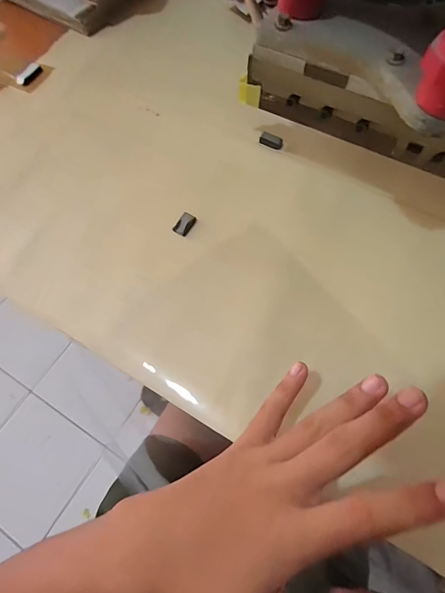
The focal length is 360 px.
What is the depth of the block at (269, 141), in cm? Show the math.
Edges: (259, 136), (282, 146)
Real span ~ 2.6 cm
Apparent span = sqrt((282 - 259)**2 + (146 - 136)**2) = 25 px
Depth = focal length * real span / apparent span = 360 * 2.6 / 25 = 37.4 cm
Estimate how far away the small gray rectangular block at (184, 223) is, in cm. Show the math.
Edges: (191, 215), (177, 234)
Real span ~ 2.3 cm
Apparent span = sqrt((191 - 177)**2 + (234 - 215)**2) = 24 px
Depth = focal length * real span / apparent span = 360 * 2.3 / 24 = 34.5 cm
